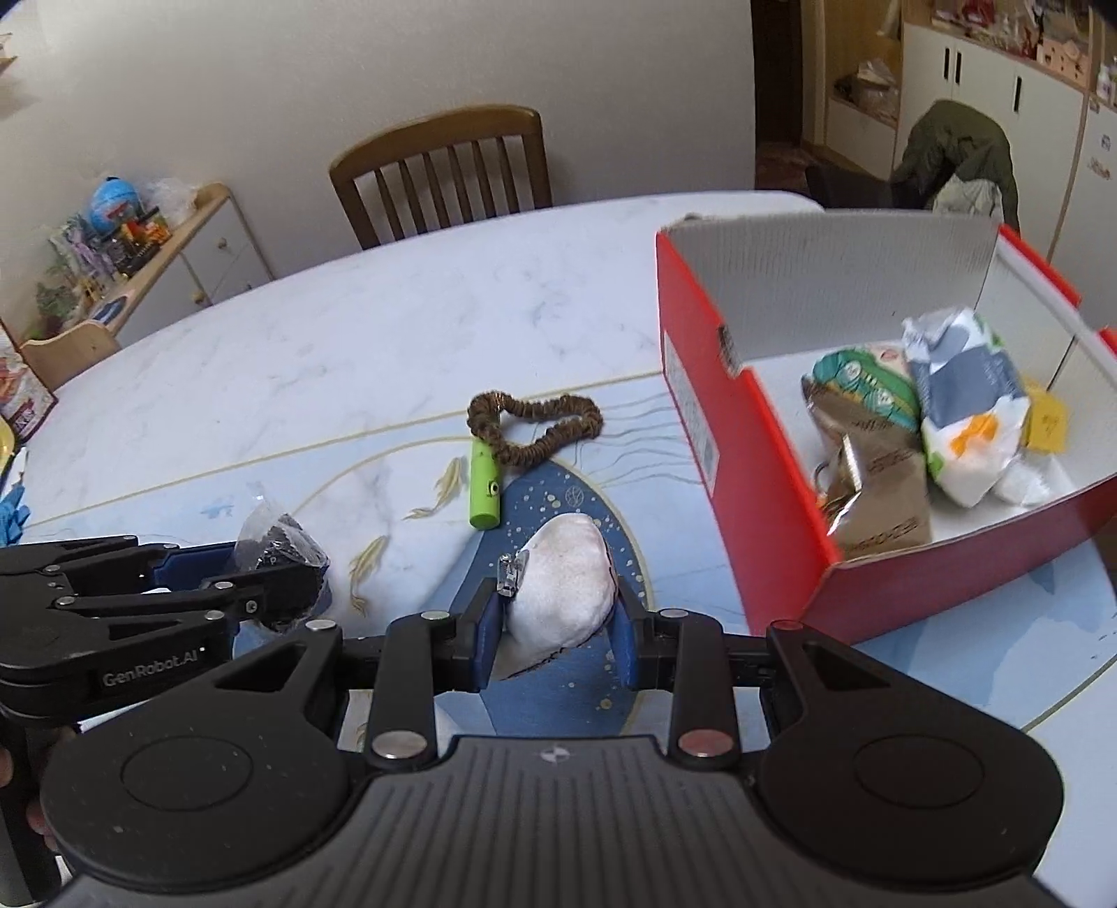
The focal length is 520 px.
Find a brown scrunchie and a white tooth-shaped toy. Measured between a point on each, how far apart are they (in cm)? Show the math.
Brown scrunchie: pixel (587, 420), depth ~ 31.9 cm
White tooth-shaped toy: pixel (567, 587), depth ~ 12.5 cm
Difference in the image plane ~ 6.0 cm
Depth difference = 31.9 - 12.5 = 19.4 cm
Distance = sqrt(difference in the image plane**2 + depth difference**2) = sqrt(6.0**2 + 19.4**2) = 20.3 cm
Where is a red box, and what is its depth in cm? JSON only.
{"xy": [758, 297], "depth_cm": 29.8}
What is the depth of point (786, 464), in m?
0.157
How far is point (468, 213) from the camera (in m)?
1.047
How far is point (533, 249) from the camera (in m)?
0.477
